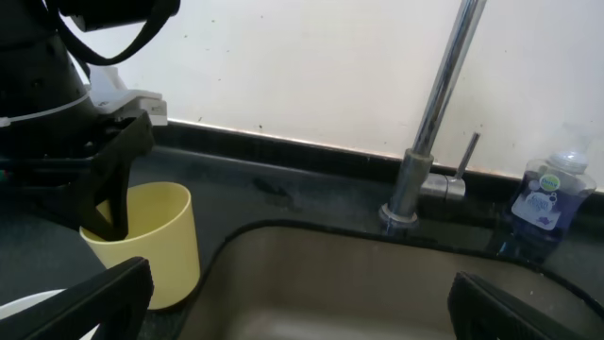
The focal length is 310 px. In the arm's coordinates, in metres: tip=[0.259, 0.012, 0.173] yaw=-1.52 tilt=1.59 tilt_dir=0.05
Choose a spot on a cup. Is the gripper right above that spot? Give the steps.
Cup: at (151, 240)
Going straight down, the gripper lands: below the picture
Offset right in the picture ≈ -0.096 m
Offset up in the picture ≈ 0.091 m
Picture right, in the arm's axes = (cos(yaw), sin(yaw)) = (cos(-1.52), sin(-1.52)) = (0.051, -0.999)
Picture up, in the arm's axes = (-sin(yaw), cos(yaw)) = (0.999, 0.051)
Move = offset right * picture right + offset up * picture up = -0.096 * (0.051, -0.999) + 0.091 * (0.999, 0.051) = (0.086, 0.101) m
Goal = tip + move = (0.259, 0.012) + (0.086, 0.101) = (0.345, 0.113) m
Distance to move = sqrt(0.086^2 + 0.101^2) = 0.133 m
Lined up (within 0.02 m)? 0.133 >= 0.02, so no
